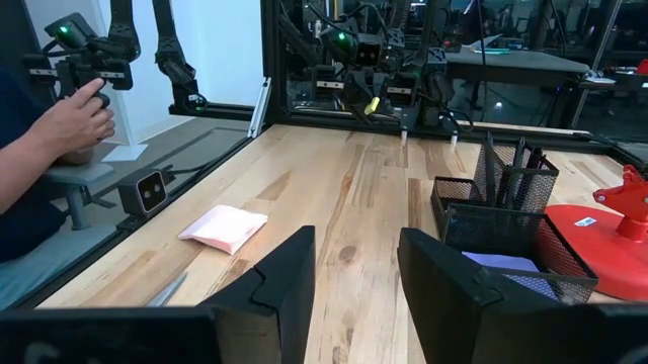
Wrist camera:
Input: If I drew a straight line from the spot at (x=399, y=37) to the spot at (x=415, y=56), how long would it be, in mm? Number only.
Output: 53
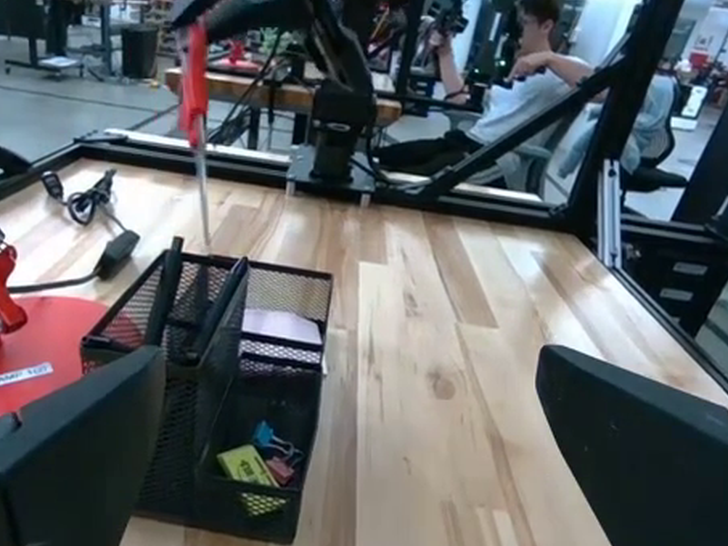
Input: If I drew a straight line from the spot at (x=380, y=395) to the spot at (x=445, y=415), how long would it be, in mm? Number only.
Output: 49
